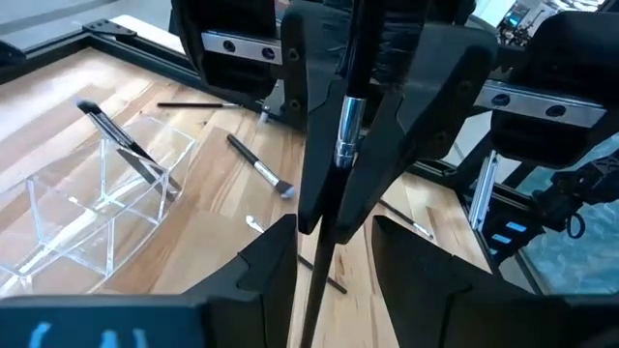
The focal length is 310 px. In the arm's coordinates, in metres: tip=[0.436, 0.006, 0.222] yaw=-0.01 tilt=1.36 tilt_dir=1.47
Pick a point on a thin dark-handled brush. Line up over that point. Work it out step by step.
Thin dark-handled brush: at (345, 135)
Where the gripper would land: (340, 231)
Gap right in the image ≈ -0.013 m
Gap up in the image ≈ 0.005 m
Image right, in the arm's axes = (cos(yaw), sin(yaw)) = (cos(-0.01), sin(-0.01)) = (1.000, -0.010)
Image up, in the arm's axes = (-sin(yaw), cos(yaw)) = (0.010, 1.000)
Move = gap right × image right + gap up × image up = -0.013 × (1.000, -0.010) + 0.005 × (0.010, 1.000) = (-0.013, 0.005) m
New position = tip + move = (0.436, 0.006) + (-0.013, 0.005) = (0.423, 0.011) m
Length of the move = √((-0.013)² + 0.005²) = 0.014 m
Lined up to begin with (within 0.02 m)? 0.014 < 0.02, so yes
